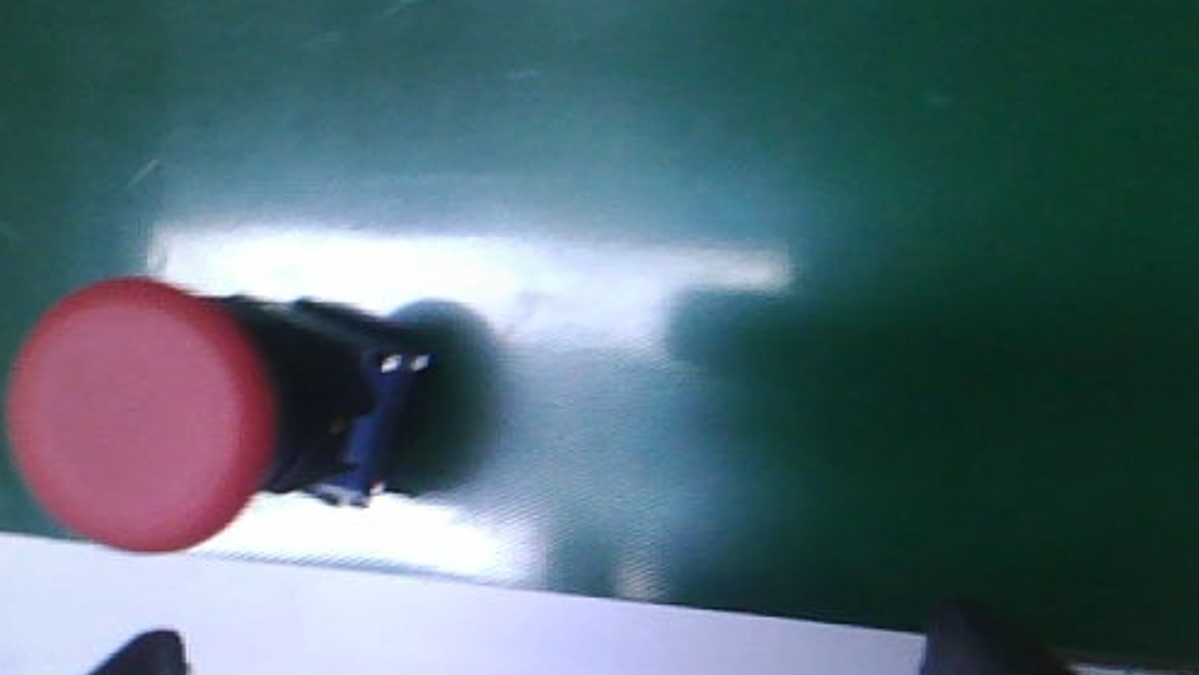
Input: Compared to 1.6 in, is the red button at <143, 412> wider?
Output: No.
